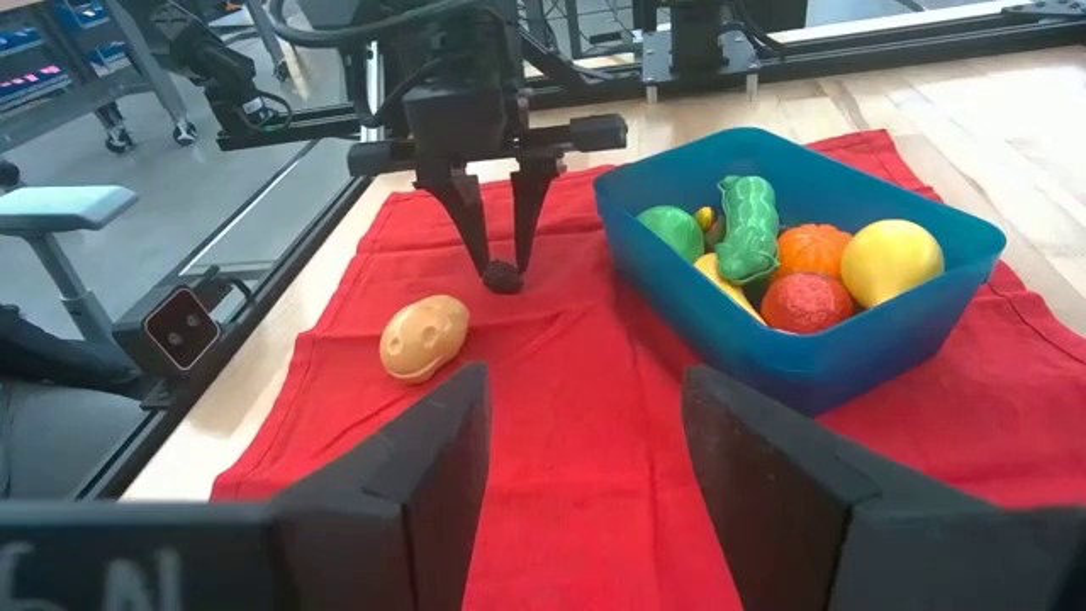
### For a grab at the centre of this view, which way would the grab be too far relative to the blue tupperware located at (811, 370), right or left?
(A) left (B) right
(A) left

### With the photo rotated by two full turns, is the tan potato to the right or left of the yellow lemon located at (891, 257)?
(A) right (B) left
(B) left

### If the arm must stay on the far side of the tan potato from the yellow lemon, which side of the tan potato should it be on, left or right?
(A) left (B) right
(A) left

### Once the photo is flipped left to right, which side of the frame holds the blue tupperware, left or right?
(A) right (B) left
(B) left

